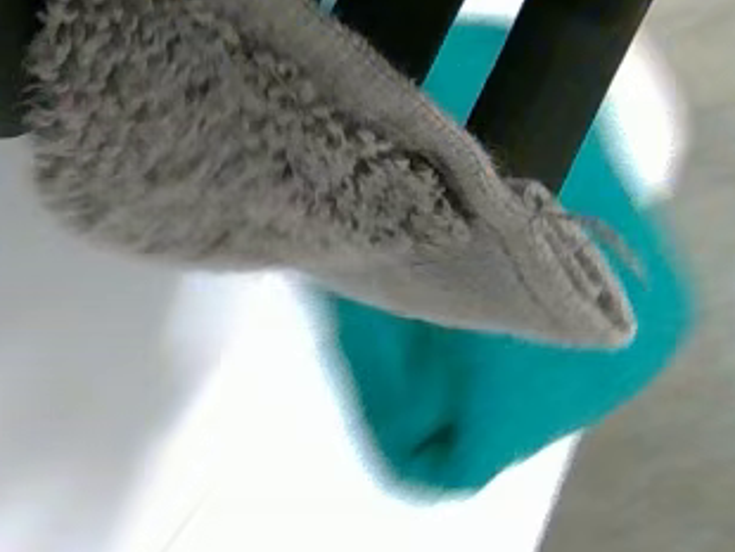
Prompt: Work out how far the spot at (x=304, y=477) is from the camera's viewpoint. [metres] Use a full sentence.
Response: Seen from the camera, the spot at (x=304, y=477) lies at a depth of 0.318 metres.

Prompt: For the spot at (x=449, y=522) and the spot at (x=719, y=512), whose distance to the camera is larger? Use a full sentence.
Response: Of the pair the spot at (x=449, y=522) and the spot at (x=719, y=512), the one farther out is the spot at (x=719, y=512).

Prompt: Which sits further from the lens, the spot at (x=624, y=536) or the spot at (x=266, y=429)? Use a full sentence.
Response: Between the spot at (x=624, y=536) and the spot at (x=266, y=429), the one that lies farther from the camera is the spot at (x=624, y=536).

Prompt: How far does the spot at (x=719, y=512) sit from the spot at (x=349, y=392)? [metres] Use a full sentence.
Response: In the real scene, the spot at (x=349, y=392) and the spot at (x=719, y=512) are separated by 0.683 metres, point to point.

Prompt: what is distance of the spot at (x=541, y=392) to the camera
[metres] Use a full sentence.
Response: Measured from the camera, the spot at (x=541, y=392) is 0.340 metres away.

Prompt: If I'm looking through this camera, how far away is the spot at (x=349, y=392)? [metres] Use a full sentence.
Response: The spot at (x=349, y=392) is at a depth of 0.340 metres.

